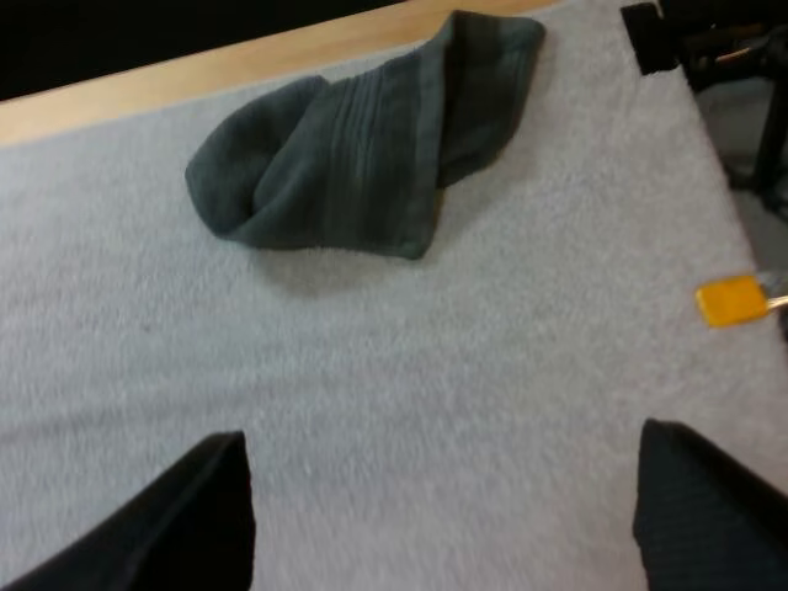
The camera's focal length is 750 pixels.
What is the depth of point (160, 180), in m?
0.594
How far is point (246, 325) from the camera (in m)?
0.511
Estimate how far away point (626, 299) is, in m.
0.465
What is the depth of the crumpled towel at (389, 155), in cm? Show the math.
Actual span ≈ 24.6 cm
Edge pixels: (211, 232), (526, 97)
Span in the image = √((526 - 211)² + (232 - 97)²) = 343 px
Distance = focal length × actual span / span in the image = 750 × 24.6 / 343 = 53.8 cm
